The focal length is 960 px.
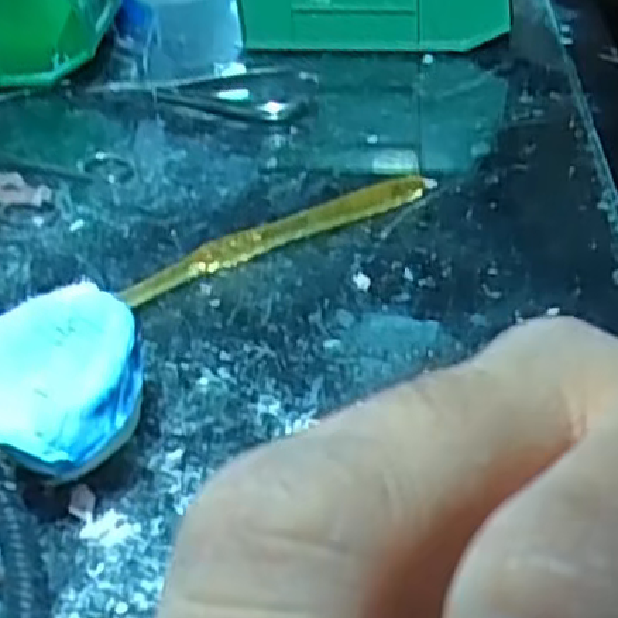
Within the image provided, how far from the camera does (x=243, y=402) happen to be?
0.334m

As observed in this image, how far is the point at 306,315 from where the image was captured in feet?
1.232

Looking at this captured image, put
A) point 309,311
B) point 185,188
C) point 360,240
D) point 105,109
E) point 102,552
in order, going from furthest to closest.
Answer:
point 105,109
point 185,188
point 360,240
point 309,311
point 102,552

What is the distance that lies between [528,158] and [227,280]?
6.75 inches

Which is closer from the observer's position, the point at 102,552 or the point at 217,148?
the point at 102,552

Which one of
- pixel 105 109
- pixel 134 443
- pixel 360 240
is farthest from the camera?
pixel 105 109

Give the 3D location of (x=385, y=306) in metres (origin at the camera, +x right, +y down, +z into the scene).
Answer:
(0.030, -0.001, 0.375)

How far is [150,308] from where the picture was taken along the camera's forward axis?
386mm

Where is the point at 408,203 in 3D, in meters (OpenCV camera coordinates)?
(0.046, -0.048, 0.442)

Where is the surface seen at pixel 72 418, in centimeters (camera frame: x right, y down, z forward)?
(-6.6, 3.1, 27.6)

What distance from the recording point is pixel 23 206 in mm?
453

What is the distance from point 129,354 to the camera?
297 mm

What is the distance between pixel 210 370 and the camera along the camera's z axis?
0.350 m

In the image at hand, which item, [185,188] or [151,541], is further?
[185,188]

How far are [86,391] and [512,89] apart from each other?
0.360m

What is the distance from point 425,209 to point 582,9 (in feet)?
1.054

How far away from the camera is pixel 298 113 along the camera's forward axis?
53.2 cm

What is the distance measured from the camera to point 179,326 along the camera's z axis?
374 mm

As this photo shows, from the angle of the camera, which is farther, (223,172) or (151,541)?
(223,172)

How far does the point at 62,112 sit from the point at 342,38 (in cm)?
17.4

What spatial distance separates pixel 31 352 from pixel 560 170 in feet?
0.895

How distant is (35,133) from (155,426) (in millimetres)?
258

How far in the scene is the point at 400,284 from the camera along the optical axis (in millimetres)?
390
